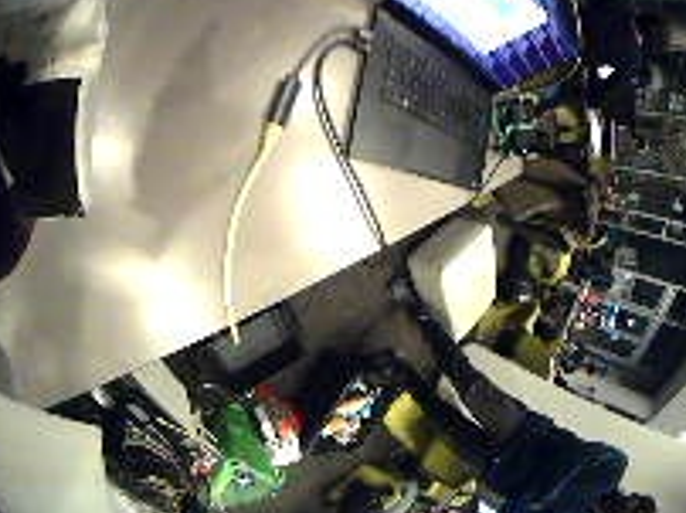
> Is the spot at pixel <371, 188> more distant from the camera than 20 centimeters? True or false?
true
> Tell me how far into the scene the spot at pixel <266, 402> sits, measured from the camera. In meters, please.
It's about 1.156 meters away.
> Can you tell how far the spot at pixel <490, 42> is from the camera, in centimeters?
I'd estimate 31.4 centimeters.
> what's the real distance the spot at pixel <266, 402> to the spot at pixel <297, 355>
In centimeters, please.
36.1 centimeters or so.
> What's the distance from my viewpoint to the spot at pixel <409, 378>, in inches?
52.9 inches, roughly.
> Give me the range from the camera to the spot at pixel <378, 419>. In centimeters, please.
The depth is 127.7 centimeters.
